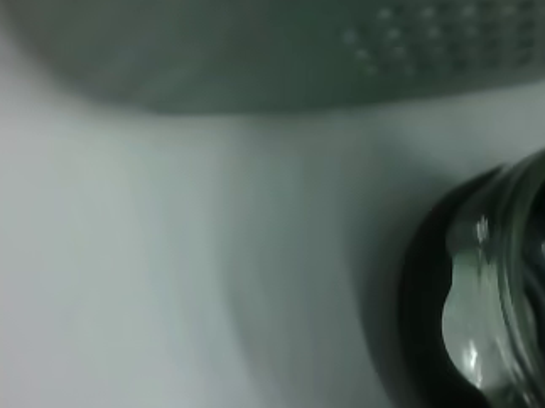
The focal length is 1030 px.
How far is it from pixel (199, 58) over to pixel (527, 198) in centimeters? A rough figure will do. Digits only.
8
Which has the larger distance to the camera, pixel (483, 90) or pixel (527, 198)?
pixel (483, 90)
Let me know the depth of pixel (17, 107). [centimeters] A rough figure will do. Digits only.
21
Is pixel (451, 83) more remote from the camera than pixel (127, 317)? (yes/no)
yes
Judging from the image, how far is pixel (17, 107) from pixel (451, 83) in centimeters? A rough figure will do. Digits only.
10
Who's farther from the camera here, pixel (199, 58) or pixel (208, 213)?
pixel (208, 213)
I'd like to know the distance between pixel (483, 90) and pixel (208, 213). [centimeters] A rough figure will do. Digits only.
9
